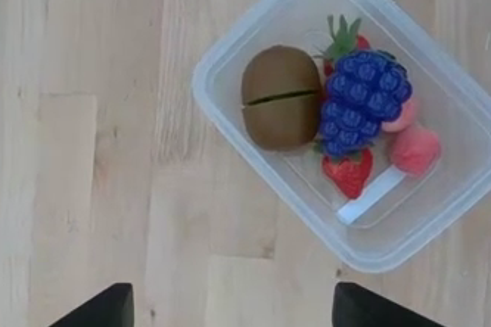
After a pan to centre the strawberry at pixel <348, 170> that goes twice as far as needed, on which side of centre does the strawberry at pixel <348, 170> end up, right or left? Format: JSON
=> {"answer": "left"}
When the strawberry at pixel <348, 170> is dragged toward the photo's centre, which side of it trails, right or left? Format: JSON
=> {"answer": "right"}
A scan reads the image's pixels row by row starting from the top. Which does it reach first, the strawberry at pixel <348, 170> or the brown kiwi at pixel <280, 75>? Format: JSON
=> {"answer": "the brown kiwi"}
